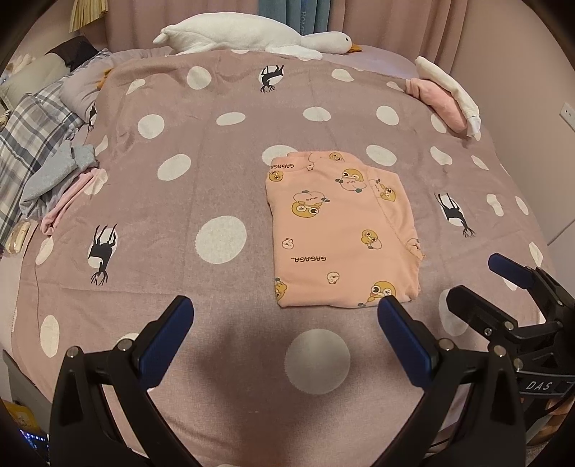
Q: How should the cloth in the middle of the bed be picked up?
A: Pinch one edge gently and lift slowly so that the bedspread underneath isn't pulled up with it.
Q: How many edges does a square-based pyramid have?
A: Eight edges.
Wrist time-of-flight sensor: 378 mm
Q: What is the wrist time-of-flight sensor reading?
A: The wrist time-of-flight sensor reads 378 mm.
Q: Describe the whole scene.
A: A bed is covered with a mauve spread with pale dots and black animal figures, and a folded peach cloth with a duck print lies in the middle. A white goose plush rests at the head of the bed, and more folded cloths and pillows are near the sides. Black robot gripper parts reach in from the bottom and right.
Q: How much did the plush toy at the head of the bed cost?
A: Can't tell from the photo.
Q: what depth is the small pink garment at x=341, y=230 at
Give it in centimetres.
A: 25.1
